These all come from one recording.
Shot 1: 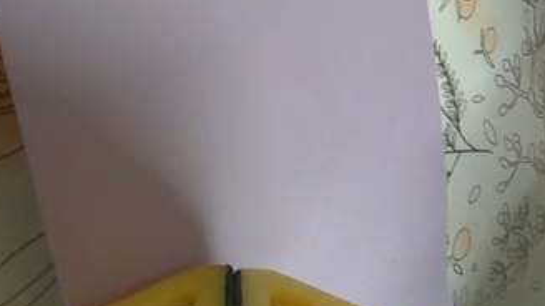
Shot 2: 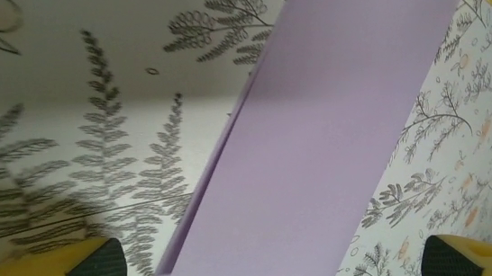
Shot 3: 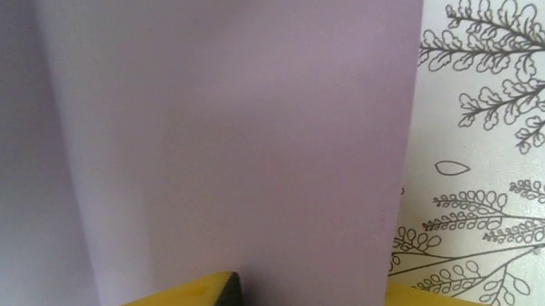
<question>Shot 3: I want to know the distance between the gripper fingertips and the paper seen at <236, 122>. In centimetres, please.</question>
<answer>roughly 4.7 centimeters</answer>
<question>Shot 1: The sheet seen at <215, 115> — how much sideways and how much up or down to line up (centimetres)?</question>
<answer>left 0.3 centimeters and up 2.3 centimeters</answer>
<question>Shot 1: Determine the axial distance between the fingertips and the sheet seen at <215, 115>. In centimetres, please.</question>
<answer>roughly 1.4 centimeters</answer>
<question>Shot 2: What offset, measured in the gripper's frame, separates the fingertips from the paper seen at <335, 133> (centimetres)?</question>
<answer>right 2.8 centimeters, up 0.3 centimeters and forward 6.4 centimeters</answer>
